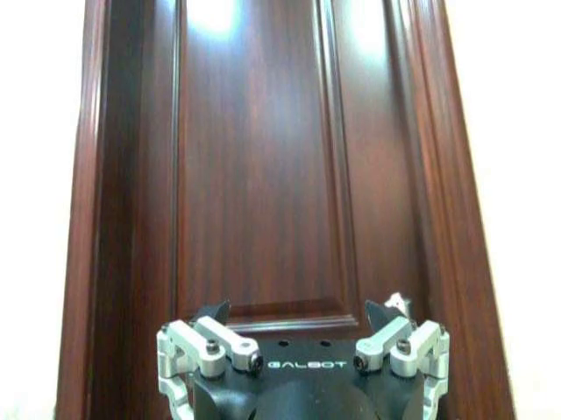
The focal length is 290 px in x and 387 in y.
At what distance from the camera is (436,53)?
0.443m

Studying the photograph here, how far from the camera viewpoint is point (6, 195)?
0.803 metres

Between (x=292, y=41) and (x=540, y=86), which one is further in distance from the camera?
(x=292, y=41)

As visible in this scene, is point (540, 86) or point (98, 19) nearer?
point (540, 86)

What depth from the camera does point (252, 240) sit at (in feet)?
2.046

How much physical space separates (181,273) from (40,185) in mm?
453

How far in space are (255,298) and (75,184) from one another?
0.471m

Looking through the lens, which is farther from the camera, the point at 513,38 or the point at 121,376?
the point at 121,376

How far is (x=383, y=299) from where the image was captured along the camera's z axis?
513 millimetres

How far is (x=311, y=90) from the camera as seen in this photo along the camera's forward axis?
2.074ft

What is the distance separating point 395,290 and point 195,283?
1.414 ft

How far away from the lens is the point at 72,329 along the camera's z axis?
0.604 metres

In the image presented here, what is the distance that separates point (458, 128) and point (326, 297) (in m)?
0.309

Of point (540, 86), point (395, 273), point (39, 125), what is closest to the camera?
point (540, 86)

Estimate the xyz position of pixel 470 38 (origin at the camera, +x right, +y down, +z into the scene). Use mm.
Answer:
(292, -205, 442)

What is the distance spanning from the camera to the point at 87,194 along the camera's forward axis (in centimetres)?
65.2

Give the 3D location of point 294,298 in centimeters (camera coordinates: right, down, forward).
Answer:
(2.3, 12.8, 57.2)

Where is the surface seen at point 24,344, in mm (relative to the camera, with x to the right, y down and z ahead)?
(-608, 231, 666)

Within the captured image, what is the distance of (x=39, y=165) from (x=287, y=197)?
703mm

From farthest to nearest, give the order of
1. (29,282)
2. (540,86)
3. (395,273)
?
(29,282) → (395,273) → (540,86)

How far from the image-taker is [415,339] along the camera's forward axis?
136 millimetres

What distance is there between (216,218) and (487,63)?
21.71 inches

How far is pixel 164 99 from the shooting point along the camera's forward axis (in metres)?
0.778
